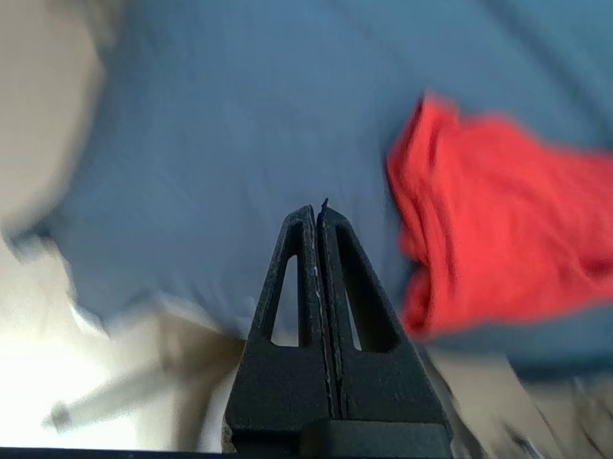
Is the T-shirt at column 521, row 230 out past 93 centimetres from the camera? No
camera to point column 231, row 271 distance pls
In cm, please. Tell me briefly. 34.0 centimetres, roughly.
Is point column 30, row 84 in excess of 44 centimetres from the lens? Yes
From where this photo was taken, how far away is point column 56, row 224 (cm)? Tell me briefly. The camera is 32.0 centimetres from point column 56, row 224.
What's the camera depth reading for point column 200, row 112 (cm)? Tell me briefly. Close to 30.3 centimetres.
